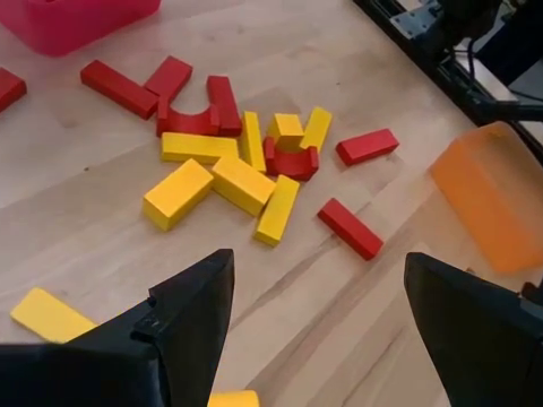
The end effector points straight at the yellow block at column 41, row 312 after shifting 7 inches to the left and 4 inches down.
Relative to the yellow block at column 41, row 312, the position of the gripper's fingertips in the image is higher.
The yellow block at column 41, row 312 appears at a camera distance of 10 inches.
